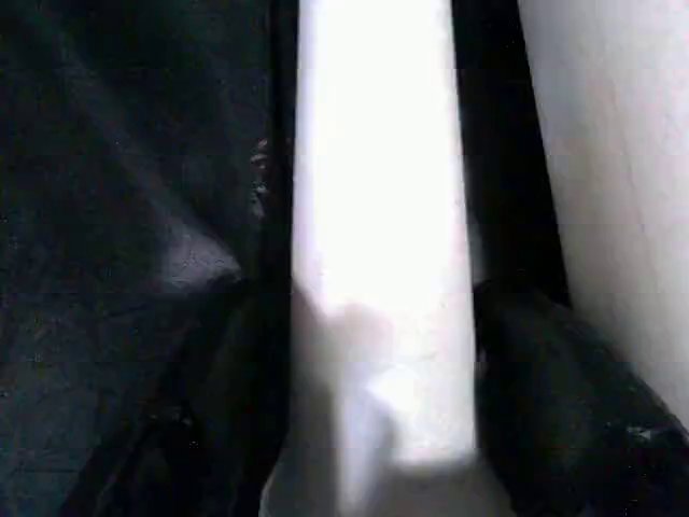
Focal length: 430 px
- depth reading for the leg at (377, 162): 0.09 m.
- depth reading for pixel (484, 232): 0.12 m.
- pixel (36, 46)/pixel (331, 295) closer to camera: Pixel (331, 295).
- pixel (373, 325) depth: 0.08 m.
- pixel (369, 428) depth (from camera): 0.08 m.
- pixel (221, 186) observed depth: 0.13 m.
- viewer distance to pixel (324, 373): 0.08 m.
